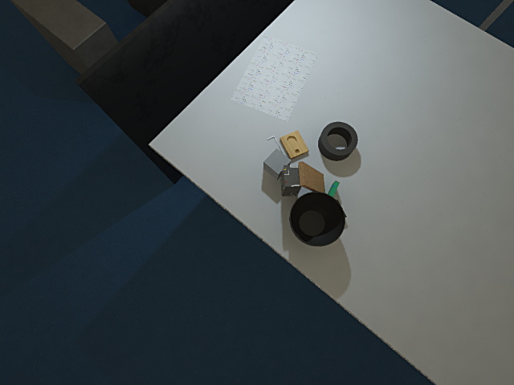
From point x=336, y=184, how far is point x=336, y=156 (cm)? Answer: 9.4 cm
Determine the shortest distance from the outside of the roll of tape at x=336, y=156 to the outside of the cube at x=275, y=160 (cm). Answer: 11.5 cm
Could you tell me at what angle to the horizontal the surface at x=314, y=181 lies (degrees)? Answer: 55°
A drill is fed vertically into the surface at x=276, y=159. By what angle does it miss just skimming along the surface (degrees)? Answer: 90°
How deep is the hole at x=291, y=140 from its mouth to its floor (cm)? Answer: 0.6 cm
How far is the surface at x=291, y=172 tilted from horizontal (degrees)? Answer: 0°
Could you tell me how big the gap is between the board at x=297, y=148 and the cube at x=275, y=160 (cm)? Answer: 2.2 cm
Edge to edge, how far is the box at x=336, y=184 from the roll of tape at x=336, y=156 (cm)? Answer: 8.0 cm
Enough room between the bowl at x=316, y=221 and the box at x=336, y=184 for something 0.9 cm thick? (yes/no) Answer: yes
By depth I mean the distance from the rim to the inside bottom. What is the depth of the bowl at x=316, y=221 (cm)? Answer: 8.0 cm
